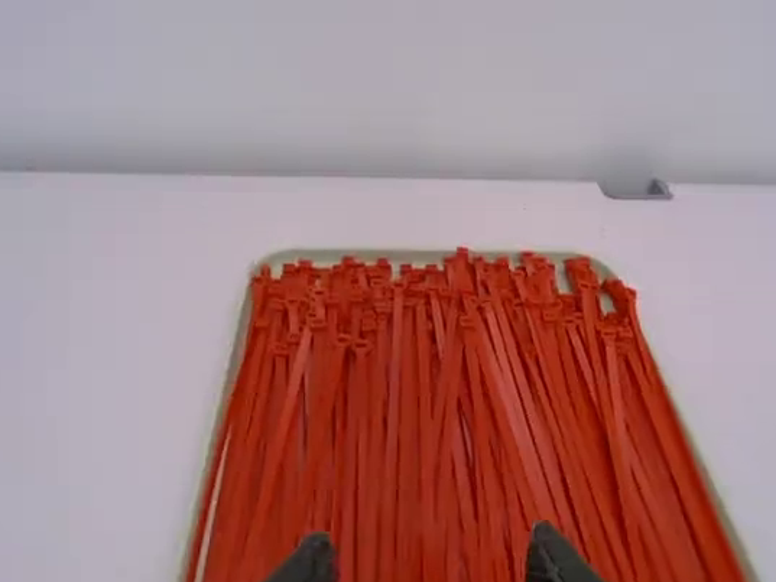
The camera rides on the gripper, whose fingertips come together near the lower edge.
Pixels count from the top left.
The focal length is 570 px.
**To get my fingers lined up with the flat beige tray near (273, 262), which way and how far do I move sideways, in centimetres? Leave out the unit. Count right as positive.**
-11.2

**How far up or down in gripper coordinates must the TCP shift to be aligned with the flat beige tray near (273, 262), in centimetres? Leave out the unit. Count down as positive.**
4.8

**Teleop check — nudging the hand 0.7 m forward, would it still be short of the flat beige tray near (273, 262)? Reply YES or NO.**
NO

